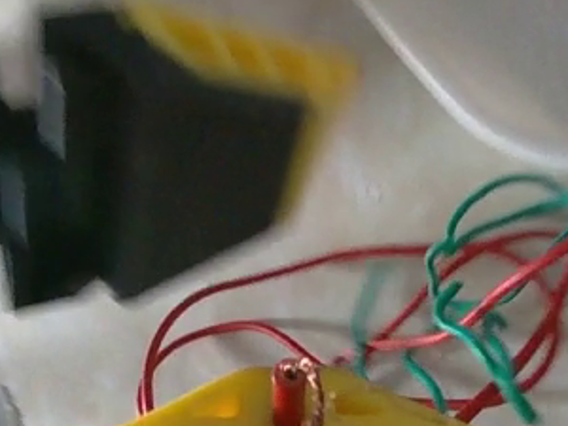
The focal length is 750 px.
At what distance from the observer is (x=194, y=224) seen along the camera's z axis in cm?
14.3

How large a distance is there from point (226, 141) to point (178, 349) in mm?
176

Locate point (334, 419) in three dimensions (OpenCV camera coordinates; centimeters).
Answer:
(0.5, 2.1, 8.1)

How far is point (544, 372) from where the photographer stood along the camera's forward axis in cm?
24.1

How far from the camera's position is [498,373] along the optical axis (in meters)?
0.24

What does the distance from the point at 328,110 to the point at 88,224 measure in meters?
0.05

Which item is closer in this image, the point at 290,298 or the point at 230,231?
the point at 230,231

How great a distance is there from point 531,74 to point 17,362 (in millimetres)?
235

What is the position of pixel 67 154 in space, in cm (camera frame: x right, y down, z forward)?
(-3.6, -1.0, 12.5)

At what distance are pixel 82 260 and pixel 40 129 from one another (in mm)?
30

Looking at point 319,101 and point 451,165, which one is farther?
point 451,165

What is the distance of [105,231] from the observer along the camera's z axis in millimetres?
142

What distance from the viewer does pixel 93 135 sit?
4.88 inches

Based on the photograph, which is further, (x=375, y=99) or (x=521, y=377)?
(x=375, y=99)

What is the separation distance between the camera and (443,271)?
25.7 cm

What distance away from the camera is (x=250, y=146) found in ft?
0.44

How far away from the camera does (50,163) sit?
0.13 m
